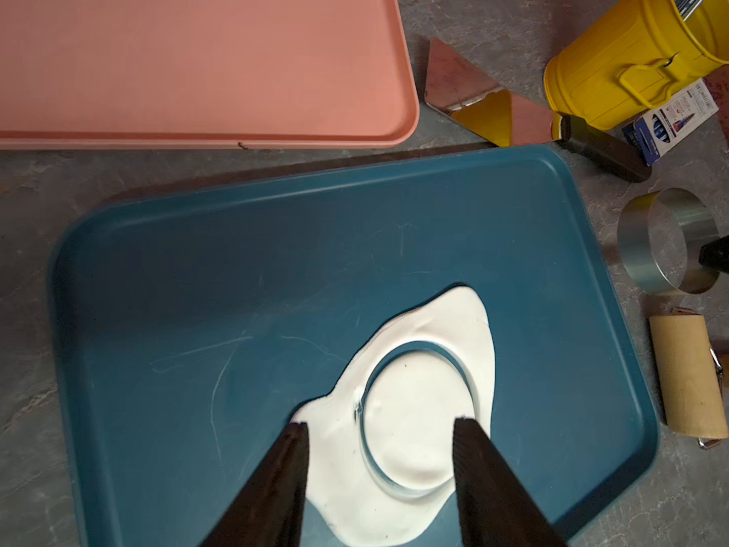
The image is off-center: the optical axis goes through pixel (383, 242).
x, y, z in cm of the metal scraper relative to the camera (x right, y down, z forward)?

(12.3, -10.8, 32.1)

where's the yellow cup relative to the fingertips? xyz in cm, axes x right, y down, z forward

(21.3, -19.6, 18.1)

